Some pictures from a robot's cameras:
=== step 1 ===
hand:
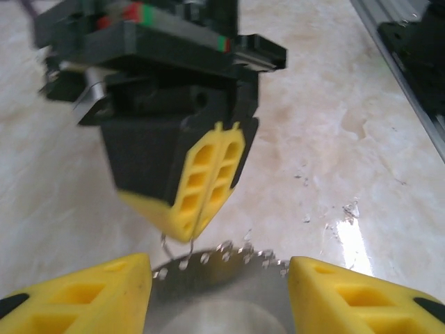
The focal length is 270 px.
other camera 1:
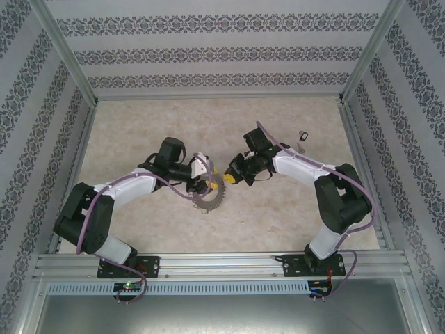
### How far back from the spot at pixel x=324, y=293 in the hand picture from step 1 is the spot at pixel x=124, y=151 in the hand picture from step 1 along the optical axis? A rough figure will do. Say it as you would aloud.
fifty-three millimetres

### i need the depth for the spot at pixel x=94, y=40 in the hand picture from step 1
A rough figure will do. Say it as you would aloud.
eighty-one millimetres

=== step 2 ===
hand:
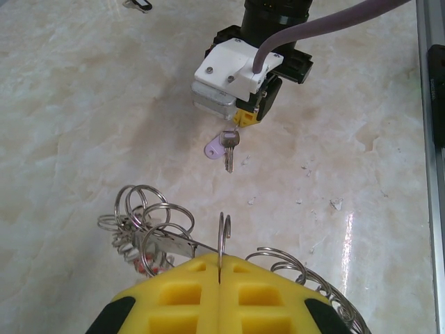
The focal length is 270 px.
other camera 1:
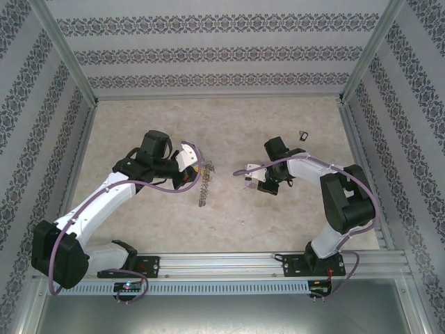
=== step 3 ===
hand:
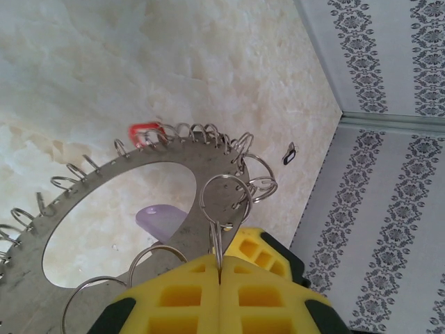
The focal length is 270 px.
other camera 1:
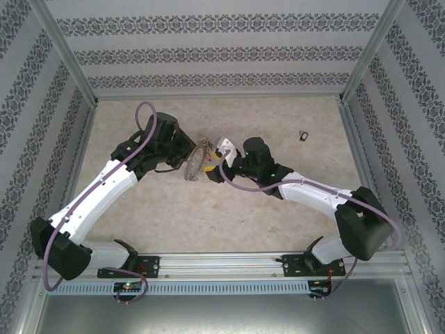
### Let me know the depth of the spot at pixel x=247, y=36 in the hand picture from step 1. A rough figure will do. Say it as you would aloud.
one hundred nineteen millimetres

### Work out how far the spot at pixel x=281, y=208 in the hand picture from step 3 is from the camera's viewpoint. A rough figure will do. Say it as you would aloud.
six hundred thirty-seven millimetres

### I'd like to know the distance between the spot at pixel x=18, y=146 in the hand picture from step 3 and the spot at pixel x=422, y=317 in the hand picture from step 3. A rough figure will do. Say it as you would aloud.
seven hundred sixty-nine millimetres

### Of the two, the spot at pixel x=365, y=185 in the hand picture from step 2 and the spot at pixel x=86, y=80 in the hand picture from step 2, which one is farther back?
the spot at pixel x=86, y=80 in the hand picture from step 2

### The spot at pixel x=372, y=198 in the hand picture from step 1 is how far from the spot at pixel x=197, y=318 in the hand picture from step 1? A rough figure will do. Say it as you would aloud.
one hundred eighty-one millimetres

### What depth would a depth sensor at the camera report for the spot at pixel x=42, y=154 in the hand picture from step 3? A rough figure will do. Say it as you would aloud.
two hundred sixty-two millimetres

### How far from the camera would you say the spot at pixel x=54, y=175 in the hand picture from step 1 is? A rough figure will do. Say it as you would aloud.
two hundred seventy-eight millimetres

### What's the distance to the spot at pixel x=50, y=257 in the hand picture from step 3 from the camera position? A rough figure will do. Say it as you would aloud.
two hundred eighty-seven millimetres

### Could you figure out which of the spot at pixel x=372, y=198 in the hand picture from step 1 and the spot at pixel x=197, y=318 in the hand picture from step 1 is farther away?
the spot at pixel x=372, y=198 in the hand picture from step 1

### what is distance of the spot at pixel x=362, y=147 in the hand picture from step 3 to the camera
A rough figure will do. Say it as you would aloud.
seven hundred ninety-five millimetres

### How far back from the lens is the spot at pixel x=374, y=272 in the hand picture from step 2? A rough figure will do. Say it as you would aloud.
two hundred seventy-four millimetres

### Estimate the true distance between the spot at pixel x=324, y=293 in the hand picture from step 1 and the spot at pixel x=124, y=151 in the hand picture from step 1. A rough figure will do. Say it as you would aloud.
ninety-three millimetres

